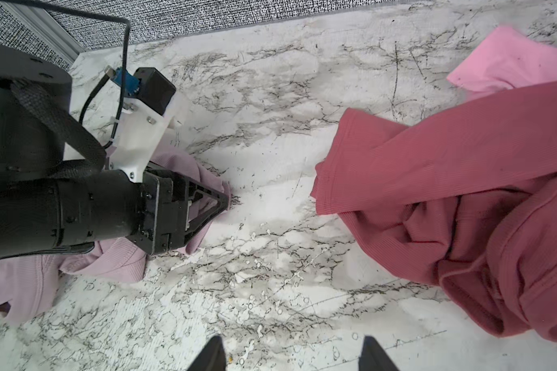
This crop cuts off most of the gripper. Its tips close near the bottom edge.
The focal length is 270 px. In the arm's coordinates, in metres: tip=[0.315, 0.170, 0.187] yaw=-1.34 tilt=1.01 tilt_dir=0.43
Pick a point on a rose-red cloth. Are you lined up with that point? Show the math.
Rose-red cloth: at (506, 183)
Spot straight below the gripper: (348, 356)
Gap right in the picture ≈ 0.130 m
Gap up in the picture ≈ 0.100 m
Picture right, in the arm's axes = (cos(yaw), sin(yaw)) = (cos(-1.34), sin(-1.34)) = (0.229, -0.973)
Picture up, in the arm's axes = (-sin(yaw), cos(yaw)) = (0.973, 0.229)
Move = gap right · picture right + gap up · picture up = 0.130 · (0.229, -0.973) + 0.100 · (0.973, 0.229) = (0.127, -0.104) m
Target = tip + move = (0.315, 0.170) + (0.127, -0.104) = (0.442, 0.066) m
Distance to move = √(0.127² + (-0.104)²) = 0.164 m
Lined up (within 0.02 m)? 0.164 ≥ 0.02, so no
